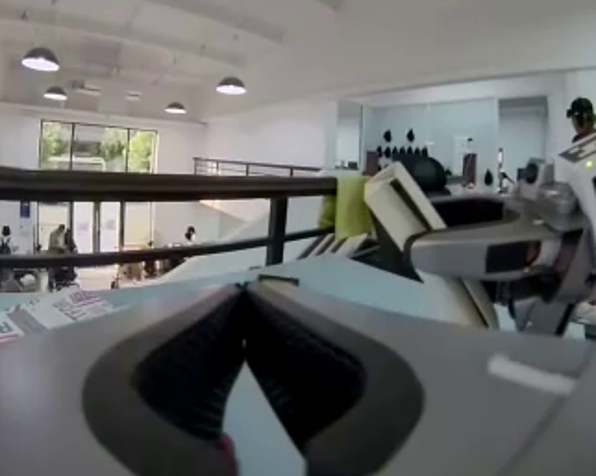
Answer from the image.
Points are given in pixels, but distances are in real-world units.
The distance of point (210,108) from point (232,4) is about 266 centimeters.
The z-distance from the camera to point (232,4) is 312 centimeters.
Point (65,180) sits 49 centimeters from the camera.
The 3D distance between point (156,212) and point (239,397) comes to 633 centimeters.
